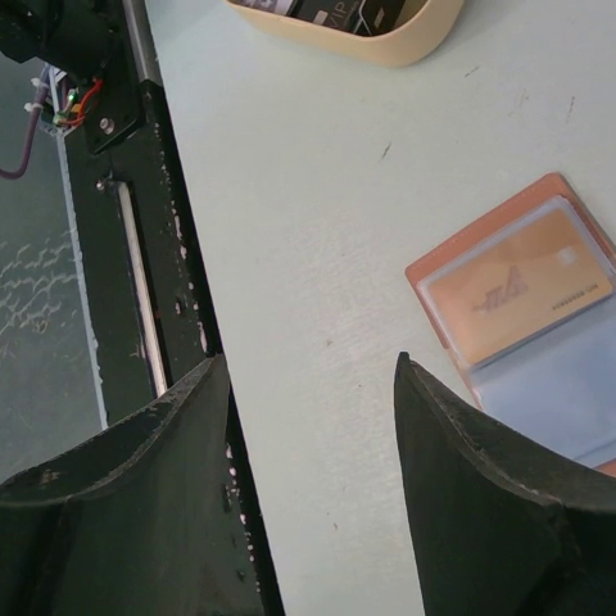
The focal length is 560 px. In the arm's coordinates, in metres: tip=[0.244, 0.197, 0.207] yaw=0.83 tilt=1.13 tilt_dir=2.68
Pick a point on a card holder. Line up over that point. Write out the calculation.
Card holder: pixel (580, 371)
Where the gripper would land: (478, 386)
Error right in the image ~ 0.053 m
Error up in the image ~ 0.007 m
Image right, in the arm's axes = (cos(yaw), sin(yaw)) = (cos(0.83), sin(0.83)) = (0.675, 0.738)
Image up, in the arm's axes = (-sin(yaw), cos(yaw)) = (-0.738, 0.675)
Move = error right * image right + error up * image up = 0.053 * (0.675, 0.738) + 0.007 * (-0.738, 0.675) = (0.031, 0.044) m
New position = tip + move = (0.244, 0.197) + (0.031, 0.044) = (0.275, 0.241) m
Distance to move = sqrt(0.031**2 + 0.044**2) = 0.054 m
Lined up before moving (within 0.02 m)? 0.054 >= 0.02, so no
